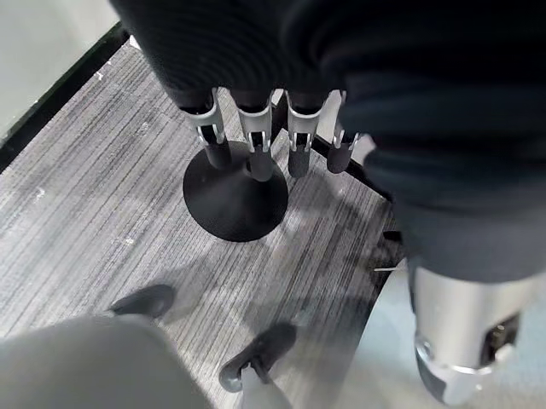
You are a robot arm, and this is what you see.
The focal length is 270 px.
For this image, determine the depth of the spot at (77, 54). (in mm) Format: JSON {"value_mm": 565}
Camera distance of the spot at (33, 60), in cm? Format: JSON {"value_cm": 49.0}
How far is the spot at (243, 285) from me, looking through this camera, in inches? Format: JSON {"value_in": 25.6}
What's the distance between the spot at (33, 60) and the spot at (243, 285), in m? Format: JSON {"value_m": 0.605}
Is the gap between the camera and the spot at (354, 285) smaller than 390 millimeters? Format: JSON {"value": false}
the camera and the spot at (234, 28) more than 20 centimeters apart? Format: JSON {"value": false}
